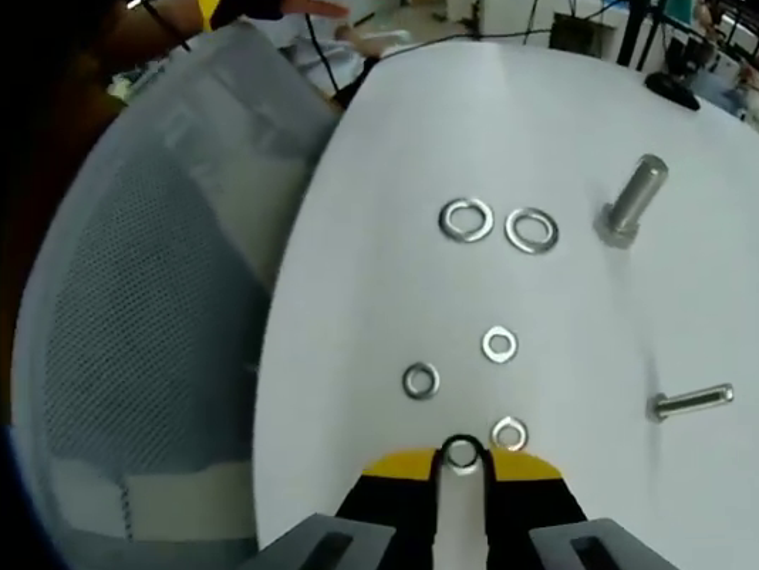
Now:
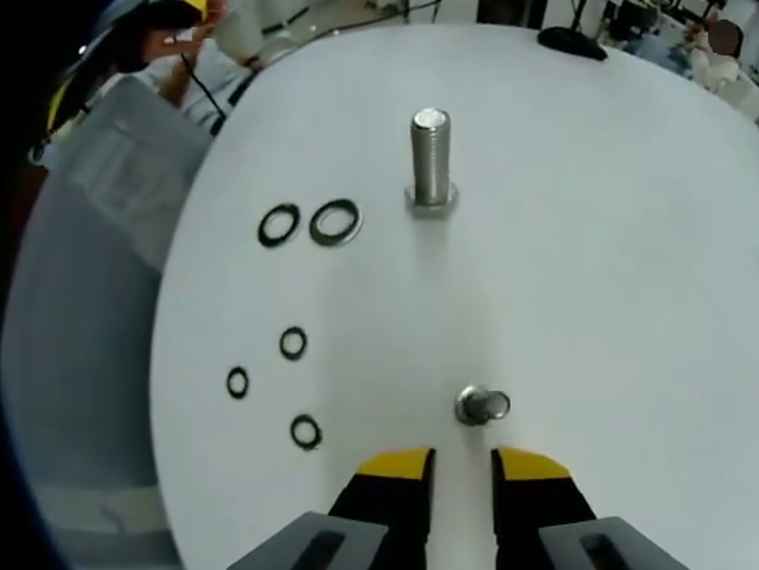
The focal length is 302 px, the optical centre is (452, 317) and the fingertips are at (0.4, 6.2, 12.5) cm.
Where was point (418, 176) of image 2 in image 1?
[618, 206]
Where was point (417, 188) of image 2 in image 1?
[612, 215]
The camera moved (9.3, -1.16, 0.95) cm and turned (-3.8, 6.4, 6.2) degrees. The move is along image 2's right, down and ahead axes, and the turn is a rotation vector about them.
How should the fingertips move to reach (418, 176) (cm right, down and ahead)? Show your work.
Match in image 1: (618, 206)
Lens distortion: too large to triangulate
Depth by eye ~ 14.9 cm
Right of the camera ~ -1.8 cm
Down from the camera ~ -7.5 cm
From the fingertips = (right, down, depth) - fingertips = (-1.8, -7.5, 14.9) - (0.4, 6.2, 12.5) = (-2.2, -13.7, 2.4) cm
Between the fingers? no
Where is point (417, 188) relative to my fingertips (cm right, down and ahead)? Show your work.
Match in image 1: (612, 215)
Lens distortion: too large to triangulate
Depth by eye ~ 15.9 cm
Right of the camera ~ -2.0 cm
Down from the camera ~ -7.3 cm
From the fingertips = (right, down, depth) - fingertips = (-2.0, -7.3, 15.9) - (0.4, 6.2, 12.5) = (-2.4, -13.5, 3.4) cm
Between the fingers? no
